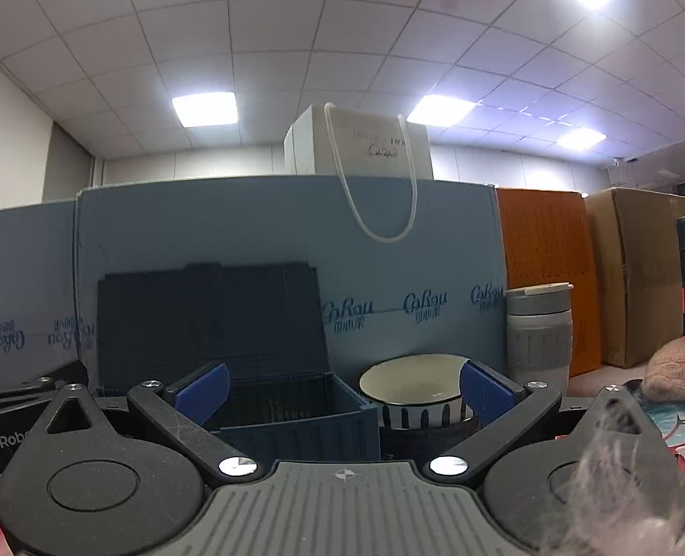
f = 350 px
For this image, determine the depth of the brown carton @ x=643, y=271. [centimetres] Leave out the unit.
41.2
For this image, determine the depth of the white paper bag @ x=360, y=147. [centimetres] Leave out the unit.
37.9
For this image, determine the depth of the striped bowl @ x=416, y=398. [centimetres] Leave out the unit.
25.9
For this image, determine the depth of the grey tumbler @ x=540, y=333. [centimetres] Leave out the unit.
33.4
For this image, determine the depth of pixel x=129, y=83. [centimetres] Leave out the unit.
217.4
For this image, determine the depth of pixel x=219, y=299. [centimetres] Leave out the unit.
29.3
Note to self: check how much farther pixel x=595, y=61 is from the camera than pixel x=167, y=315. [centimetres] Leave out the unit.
180.5
